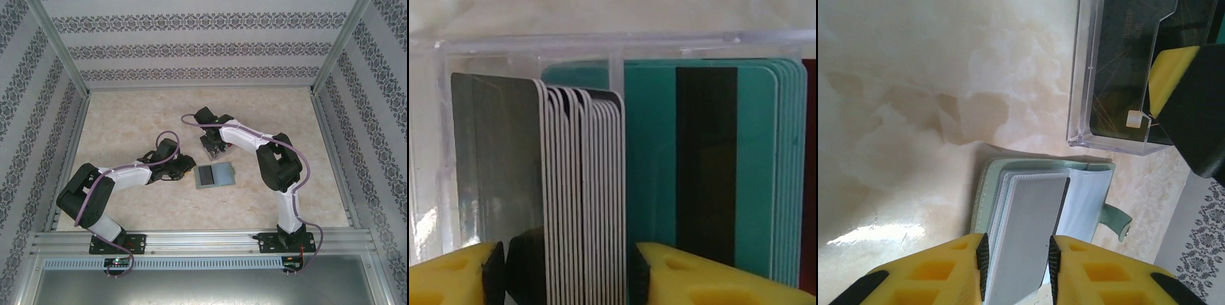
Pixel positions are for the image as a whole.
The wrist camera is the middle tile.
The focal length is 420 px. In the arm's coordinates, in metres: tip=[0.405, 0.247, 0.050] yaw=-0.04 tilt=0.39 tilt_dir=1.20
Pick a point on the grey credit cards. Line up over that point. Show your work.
Grey credit cards: at (582, 196)
Spot straight below the gripper: (568, 263)
Offset right in the image ~ 0.000 m
Offset up in the image ~ 0.020 m
Image right, in the arm's axes = (cos(yaw), sin(yaw)) = (cos(-0.04), sin(-0.04)) = (0.999, -0.040)
Image up, in the arm's axes = (-sin(yaw), cos(yaw)) = (0.040, 0.999)
Move = offset right * image right + offset up * image up = 0.000 * (0.999, -0.040) + 0.020 * (0.040, 0.999) = (0.001, 0.020) m
Goal = tip + move = (0.405, 0.247) + (0.001, 0.020) = (0.406, 0.267) m
Length of the move = sqrt(0.001**2 + 0.020**2) = 0.02002 m
Lined up to begin with (within 0.02 m)? 0.02002 >= 0.02, so no
